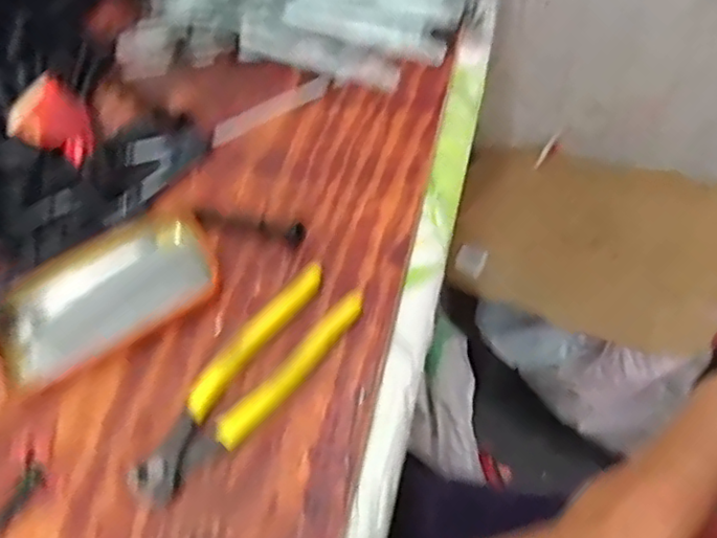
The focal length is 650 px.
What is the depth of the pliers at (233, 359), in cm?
40.5
